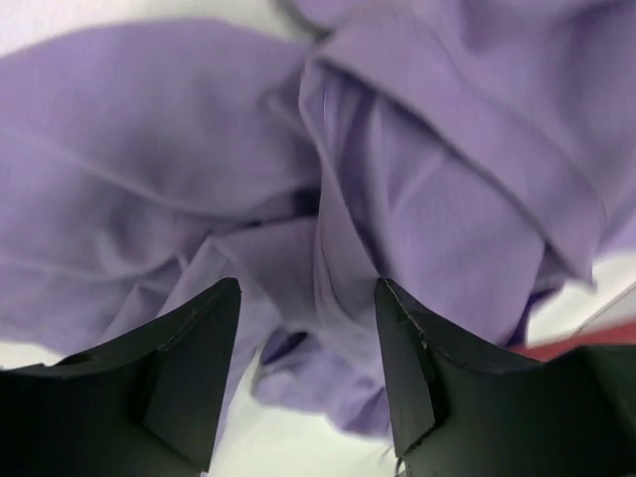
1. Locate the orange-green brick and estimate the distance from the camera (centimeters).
not found
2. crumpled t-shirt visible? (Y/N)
Y
